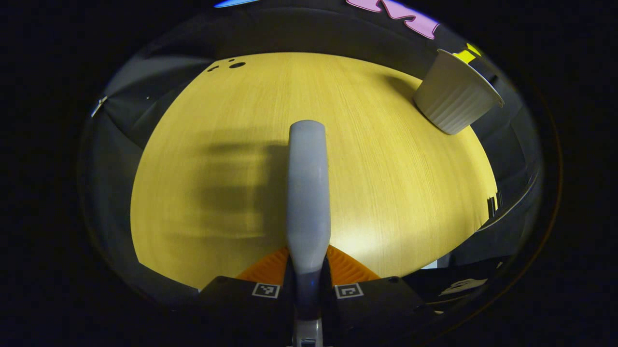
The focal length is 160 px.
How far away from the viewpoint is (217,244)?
0.523ft

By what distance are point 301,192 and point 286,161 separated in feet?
0.375

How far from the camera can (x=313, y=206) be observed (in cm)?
10.3

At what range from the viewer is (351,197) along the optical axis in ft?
0.664

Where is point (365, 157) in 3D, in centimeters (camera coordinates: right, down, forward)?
(8.9, -3.4, 22.7)

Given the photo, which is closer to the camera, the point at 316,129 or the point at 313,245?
the point at 313,245

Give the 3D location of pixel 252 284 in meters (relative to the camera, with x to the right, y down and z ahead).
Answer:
(-0.032, 0.070, 0.064)

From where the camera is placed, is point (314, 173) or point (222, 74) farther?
point (222, 74)

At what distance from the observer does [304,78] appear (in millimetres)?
297

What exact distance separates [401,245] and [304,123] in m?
0.230

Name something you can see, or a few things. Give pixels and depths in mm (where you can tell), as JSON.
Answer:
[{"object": "wooden desktop", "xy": [376, 183], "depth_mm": 213}, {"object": "white ribbed garbage bin", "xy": [456, 96]}, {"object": "small broom", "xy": [307, 193], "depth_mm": 107}]

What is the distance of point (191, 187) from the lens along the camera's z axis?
0.184 metres

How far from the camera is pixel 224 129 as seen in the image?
22.5 cm

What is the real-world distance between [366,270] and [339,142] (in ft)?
0.660

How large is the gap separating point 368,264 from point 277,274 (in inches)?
5.74

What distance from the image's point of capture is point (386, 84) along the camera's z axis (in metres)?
0.328

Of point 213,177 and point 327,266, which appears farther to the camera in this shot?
point 213,177

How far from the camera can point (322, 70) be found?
1.060 ft
